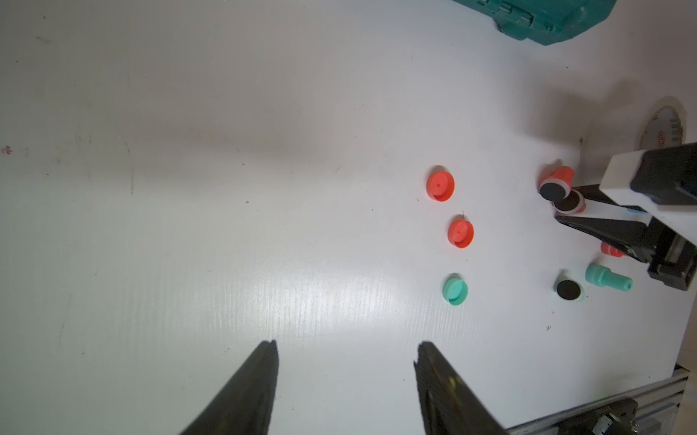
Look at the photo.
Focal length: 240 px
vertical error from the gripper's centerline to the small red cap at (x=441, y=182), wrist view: up: 1.2cm
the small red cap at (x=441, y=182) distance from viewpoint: 23.0cm
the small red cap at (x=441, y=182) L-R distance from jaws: right: 8.9cm
